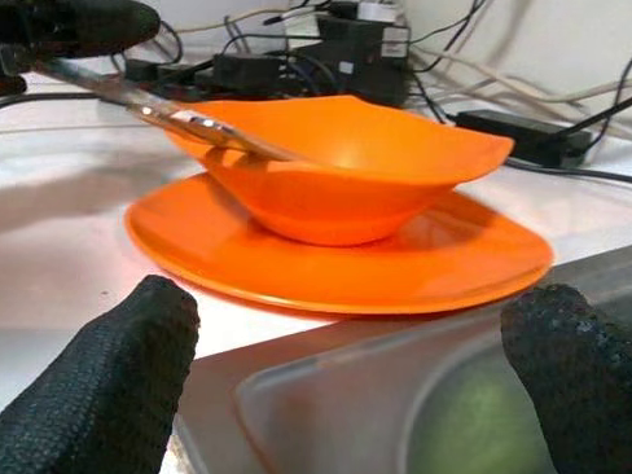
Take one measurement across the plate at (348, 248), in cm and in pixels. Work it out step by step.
Real span ≈ 22.0 cm
Opposite edges: (130, 233), (551, 263)
Apparent span = √((551 - 130)² + (263 - 233)²) = 422 px
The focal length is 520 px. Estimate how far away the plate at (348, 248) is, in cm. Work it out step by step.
Depth = focal length · real span / apparent span = 520 · 22.0 / 422 = 27.1 cm
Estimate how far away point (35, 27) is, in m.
0.227
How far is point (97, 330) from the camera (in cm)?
7.7
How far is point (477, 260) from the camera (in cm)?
28.5
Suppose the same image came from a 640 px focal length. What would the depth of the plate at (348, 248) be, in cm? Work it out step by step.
Depth = focal length · real span / apparent span = 640 · 22.0 / 422 = 33.4 cm
